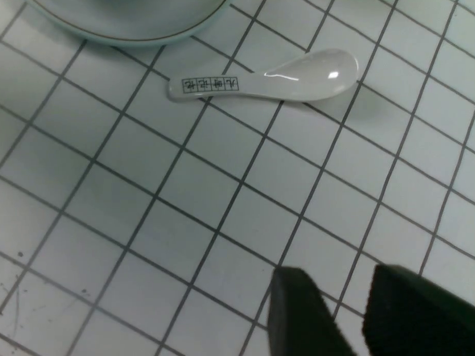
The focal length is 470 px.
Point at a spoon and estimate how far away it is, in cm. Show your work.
Position in the image: (313, 77)
Edges: (192, 98), (357, 68)
Size in pixels = √((357 - 192)² + (98 - 68)²) = 168 px
True size ≈ 11.8 cm
Depth = focal length · true size / size in pixels = 470 · 11.8 / 168 = 33.0 cm
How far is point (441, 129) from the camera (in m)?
0.37
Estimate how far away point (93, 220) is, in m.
0.30
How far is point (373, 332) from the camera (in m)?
0.11
